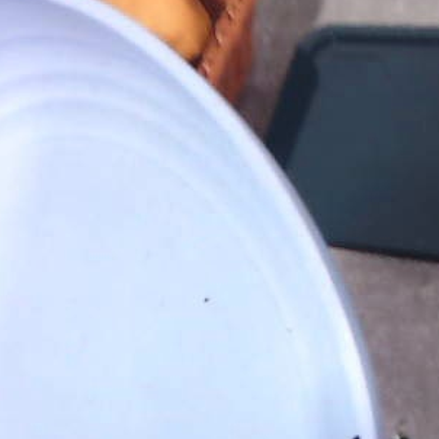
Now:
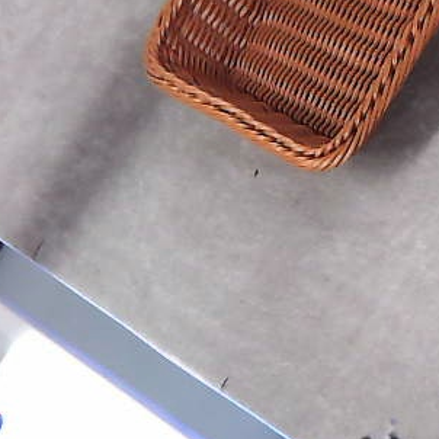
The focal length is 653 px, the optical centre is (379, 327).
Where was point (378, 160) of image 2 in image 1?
hidden
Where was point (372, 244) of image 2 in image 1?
hidden
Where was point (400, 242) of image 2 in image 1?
hidden
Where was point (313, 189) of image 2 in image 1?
hidden
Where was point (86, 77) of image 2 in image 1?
out of view
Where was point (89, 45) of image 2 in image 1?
out of view
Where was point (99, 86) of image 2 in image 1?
out of view
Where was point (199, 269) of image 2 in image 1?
out of view
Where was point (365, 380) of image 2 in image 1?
out of view
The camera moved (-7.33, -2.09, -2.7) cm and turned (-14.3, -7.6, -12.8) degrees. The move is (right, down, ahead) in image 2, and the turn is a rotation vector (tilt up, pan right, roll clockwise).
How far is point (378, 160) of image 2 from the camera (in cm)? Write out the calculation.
Same point in image 1: hidden, so can't triangulate
Depth ≈ 45.9 cm
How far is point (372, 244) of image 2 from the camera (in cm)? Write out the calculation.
Same point in image 1: hidden, so can't triangulate
Depth ≈ 45.0 cm
